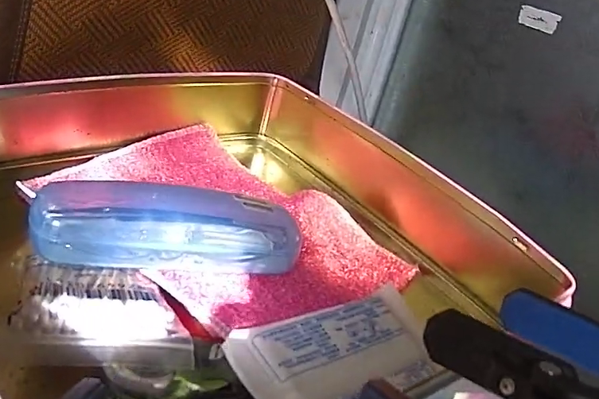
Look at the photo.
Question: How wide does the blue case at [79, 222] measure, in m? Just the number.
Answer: 0.044

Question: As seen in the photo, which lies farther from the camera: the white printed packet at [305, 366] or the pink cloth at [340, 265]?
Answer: pink cloth

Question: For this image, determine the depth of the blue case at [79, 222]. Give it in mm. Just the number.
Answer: 279

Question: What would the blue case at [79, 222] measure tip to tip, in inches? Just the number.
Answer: 5.6

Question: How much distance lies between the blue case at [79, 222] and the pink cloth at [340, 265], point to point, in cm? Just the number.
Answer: 16.3

